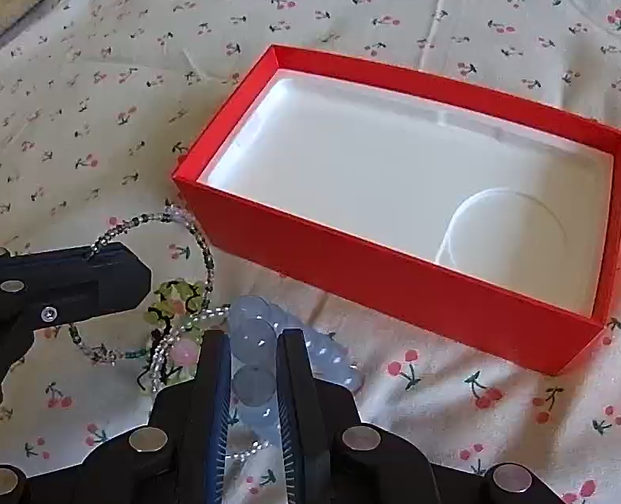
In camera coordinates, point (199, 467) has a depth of 0.08 meters.
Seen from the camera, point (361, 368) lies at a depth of 0.20 meters.
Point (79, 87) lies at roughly 0.34 meters from the camera.
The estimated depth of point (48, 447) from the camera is 0.20 meters.
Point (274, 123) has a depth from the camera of 0.23 meters.
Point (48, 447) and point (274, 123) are 0.20 meters apart.
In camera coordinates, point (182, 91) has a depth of 0.31 meters.
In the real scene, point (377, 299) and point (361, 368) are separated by 0.03 meters, point to point.
